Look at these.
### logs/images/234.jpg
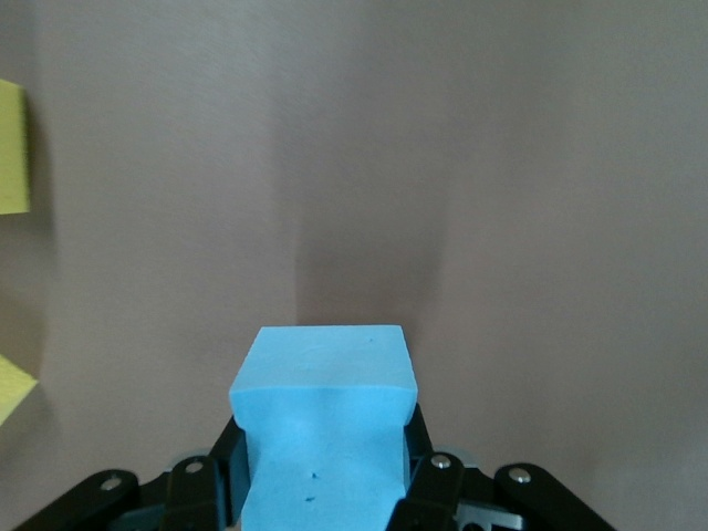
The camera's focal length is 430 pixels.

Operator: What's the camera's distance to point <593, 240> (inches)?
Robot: It's 9.1 inches away.
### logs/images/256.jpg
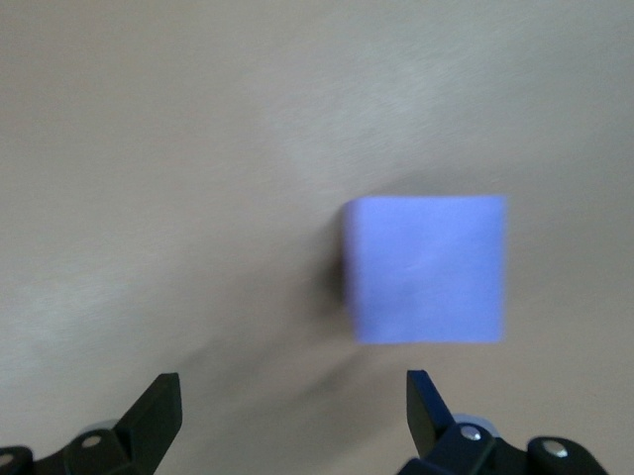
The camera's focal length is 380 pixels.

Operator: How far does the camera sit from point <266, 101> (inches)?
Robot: About 7.9 inches from the camera.
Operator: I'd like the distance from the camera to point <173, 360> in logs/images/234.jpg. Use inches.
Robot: Roughly 9.1 inches from the viewpoint.
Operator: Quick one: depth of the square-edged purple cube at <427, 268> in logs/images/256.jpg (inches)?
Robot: Roughly 5.8 inches from the viewpoint.
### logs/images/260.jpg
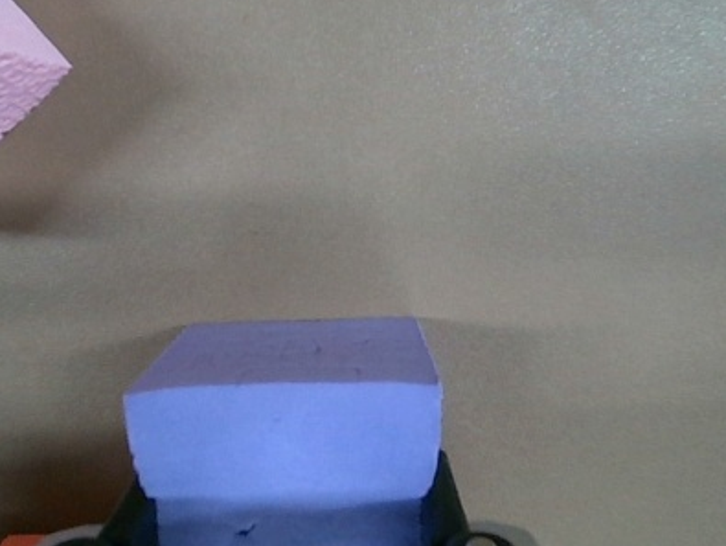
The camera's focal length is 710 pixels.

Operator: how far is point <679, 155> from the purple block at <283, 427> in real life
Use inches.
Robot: Roughly 4.8 inches in a straight line.
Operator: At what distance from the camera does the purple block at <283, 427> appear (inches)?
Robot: It's 5.0 inches away.
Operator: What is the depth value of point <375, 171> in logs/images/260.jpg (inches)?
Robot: The camera is 7.1 inches from point <375, 171> in logs/images/260.jpg.
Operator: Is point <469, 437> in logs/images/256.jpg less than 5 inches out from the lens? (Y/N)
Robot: Y
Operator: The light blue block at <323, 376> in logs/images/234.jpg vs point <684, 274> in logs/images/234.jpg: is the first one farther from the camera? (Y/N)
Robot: N
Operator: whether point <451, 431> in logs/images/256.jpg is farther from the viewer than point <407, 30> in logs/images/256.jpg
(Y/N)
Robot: N
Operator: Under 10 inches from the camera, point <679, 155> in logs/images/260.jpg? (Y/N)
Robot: Y
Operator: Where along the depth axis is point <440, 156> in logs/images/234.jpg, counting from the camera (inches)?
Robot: Close to 8.6 inches.
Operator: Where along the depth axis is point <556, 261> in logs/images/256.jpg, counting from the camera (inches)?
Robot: Point <556, 261> in logs/images/256.jpg sits about 8.3 inches away.
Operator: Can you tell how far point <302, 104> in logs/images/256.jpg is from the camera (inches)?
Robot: The camera is 7.9 inches from point <302, 104> in logs/images/256.jpg.
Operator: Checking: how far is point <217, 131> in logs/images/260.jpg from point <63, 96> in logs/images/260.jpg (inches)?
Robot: My estimate is 1.6 inches.
